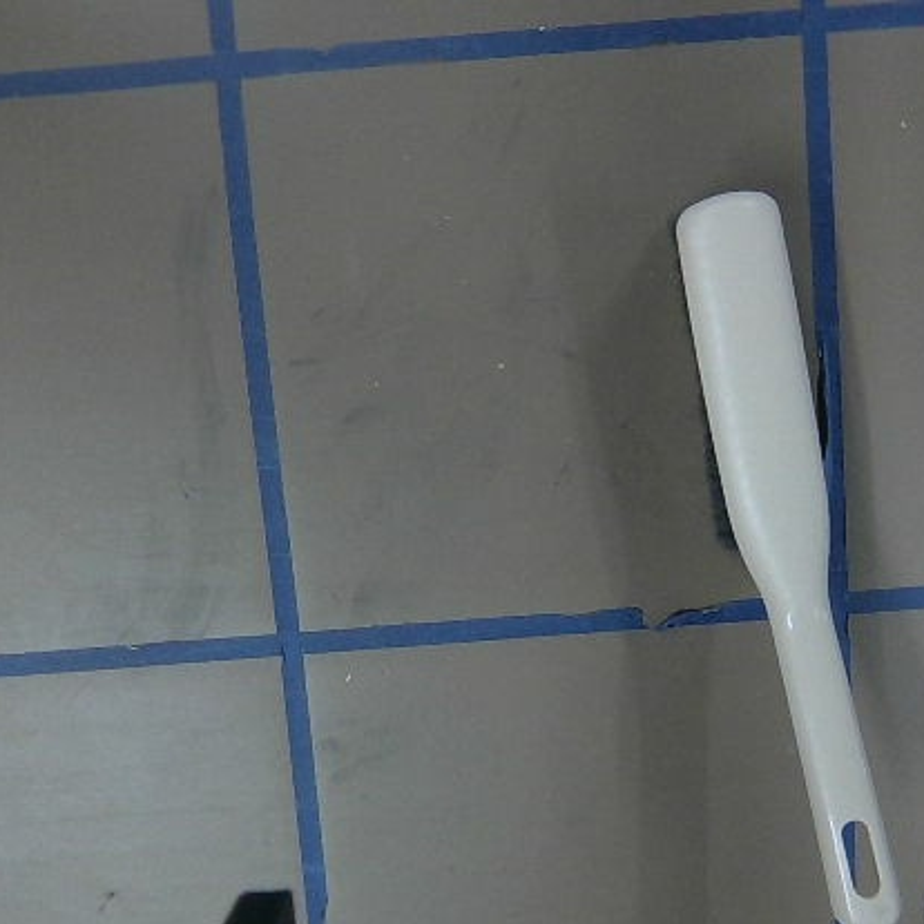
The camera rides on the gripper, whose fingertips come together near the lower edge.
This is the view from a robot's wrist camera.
Query: side-to-side offset of the brush handle seen at column 730, row 235 from fingertips
Result: Right 6.0 centimeters.
Query: I'd like to know the vertical offset, gripper frame, from my fingers' line to the brush handle seen at column 730, row 235.
Result: Up 14.7 centimeters.
